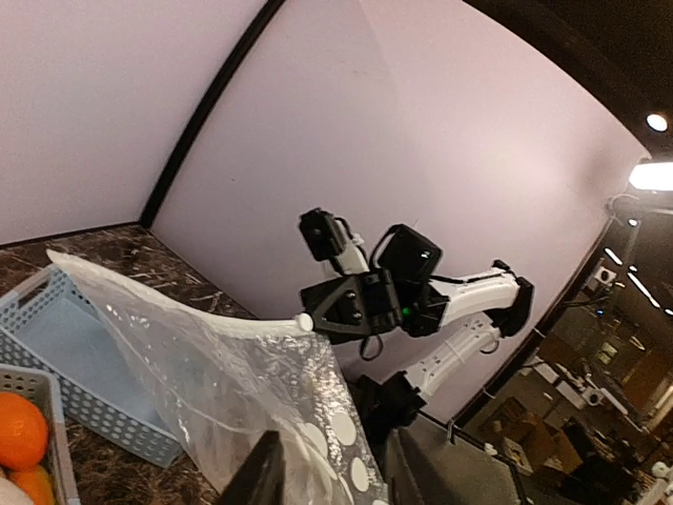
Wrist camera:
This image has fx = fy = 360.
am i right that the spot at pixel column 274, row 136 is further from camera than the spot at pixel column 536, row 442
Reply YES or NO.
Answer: NO
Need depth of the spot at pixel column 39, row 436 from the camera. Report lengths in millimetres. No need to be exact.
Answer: 220
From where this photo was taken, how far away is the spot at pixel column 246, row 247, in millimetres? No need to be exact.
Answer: 893
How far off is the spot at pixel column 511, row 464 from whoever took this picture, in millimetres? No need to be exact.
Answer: 856
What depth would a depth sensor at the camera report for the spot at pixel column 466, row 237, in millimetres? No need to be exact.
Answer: 786
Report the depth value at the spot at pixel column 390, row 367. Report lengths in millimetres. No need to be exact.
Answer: 884
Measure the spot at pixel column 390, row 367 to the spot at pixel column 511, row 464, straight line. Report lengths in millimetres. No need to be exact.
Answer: 518
